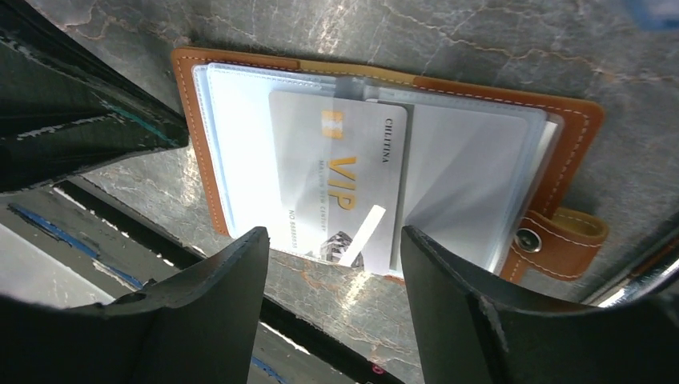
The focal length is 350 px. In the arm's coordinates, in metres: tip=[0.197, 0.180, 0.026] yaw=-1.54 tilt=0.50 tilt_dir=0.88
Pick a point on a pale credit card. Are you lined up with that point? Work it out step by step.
Pale credit card: at (338, 135)
Where the gripper would land: (343, 220)
Offset right in the image ~ -0.002 m
Offset up in the image ~ 0.041 m
Image right, in the arm's axes = (cos(yaw), sin(yaw)) = (cos(-1.54), sin(-1.54)) = (0.031, -1.000)
Image up, in the arm's axes = (-sin(yaw), cos(yaw)) = (1.000, 0.031)
Move = offset right * image right + offset up * image up = -0.002 * (0.031, -1.000) + 0.041 * (1.000, 0.031) = (0.041, 0.003) m
New position = tip + move = (0.197, 0.180) + (0.041, 0.003) = (0.238, 0.183) m
Length of the move = sqrt(0.041**2 + 0.003**2) = 0.041 m
Lined up (within 0.02 m)? 0.041 >= 0.02, so no
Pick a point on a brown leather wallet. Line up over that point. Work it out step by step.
Brown leather wallet: at (567, 234)
Where the gripper would land: (343, 220)
Offset right in the image ~ 0.083 m
Offset up in the image ~ 0.019 m (as if seen from straight overhead; perspective puts the point's pixel below the landing spot)
Image right, in the arm's axes = (cos(yaw), sin(yaw)) = (cos(-1.54), sin(-1.54)) = (0.031, -1.000)
Image up, in the arm's axes = (-sin(yaw), cos(yaw)) = (1.000, 0.031)
Move = offset right * image right + offset up * image up = 0.083 * (0.031, -1.000) + 0.019 * (1.000, 0.031) = (0.022, -0.082) m
New position = tip + move = (0.197, 0.180) + (0.022, -0.082) = (0.219, 0.098) m
Length of the move = sqrt(0.022**2 + (-0.082)**2) = 0.085 m
Lined up to begin with (within 0.02 m)? 0.085 >= 0.02, so no
